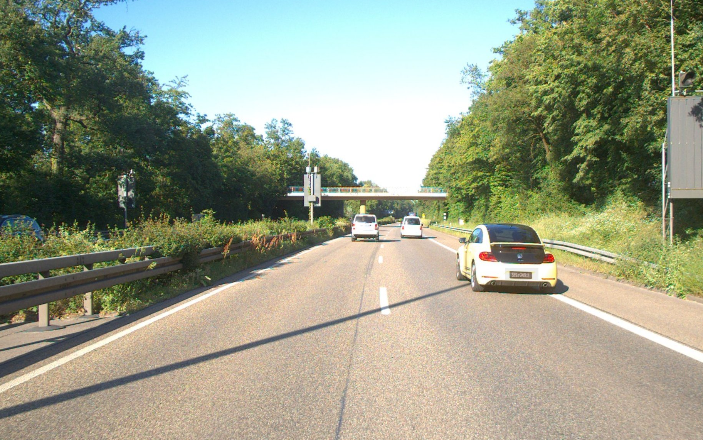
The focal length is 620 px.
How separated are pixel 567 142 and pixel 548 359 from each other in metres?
30.4

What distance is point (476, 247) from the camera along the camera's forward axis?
14139mm

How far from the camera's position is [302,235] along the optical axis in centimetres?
3455

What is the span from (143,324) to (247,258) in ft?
34.7

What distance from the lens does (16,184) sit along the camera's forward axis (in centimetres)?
4148

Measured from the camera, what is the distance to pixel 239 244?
19241 millimetres

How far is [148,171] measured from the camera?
5309cm

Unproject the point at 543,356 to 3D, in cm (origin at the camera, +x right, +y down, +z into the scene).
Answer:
(223, 151, 722)

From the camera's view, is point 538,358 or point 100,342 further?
point 100,342

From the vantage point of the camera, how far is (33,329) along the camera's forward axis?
27.7 feet

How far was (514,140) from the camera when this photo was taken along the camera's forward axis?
47.4m

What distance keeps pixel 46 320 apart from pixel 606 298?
33.7ft

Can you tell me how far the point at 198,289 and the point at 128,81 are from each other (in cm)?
3199

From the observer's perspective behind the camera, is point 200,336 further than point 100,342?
Yes

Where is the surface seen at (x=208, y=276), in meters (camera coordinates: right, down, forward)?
(-3.16, 1.19, 13.83)

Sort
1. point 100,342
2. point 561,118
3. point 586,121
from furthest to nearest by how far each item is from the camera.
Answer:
point 561,118 → point 586,121 → point 100,342

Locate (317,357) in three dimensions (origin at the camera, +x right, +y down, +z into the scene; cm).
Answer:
(-37, 145, 693)

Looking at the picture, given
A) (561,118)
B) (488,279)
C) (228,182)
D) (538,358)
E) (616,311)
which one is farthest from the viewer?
(228,182)

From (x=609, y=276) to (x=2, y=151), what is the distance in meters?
30.9

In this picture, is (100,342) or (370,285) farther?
(370,285)

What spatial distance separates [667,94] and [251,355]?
54.3 feet

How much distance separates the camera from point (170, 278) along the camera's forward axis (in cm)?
1333

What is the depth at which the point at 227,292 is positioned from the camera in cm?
1251
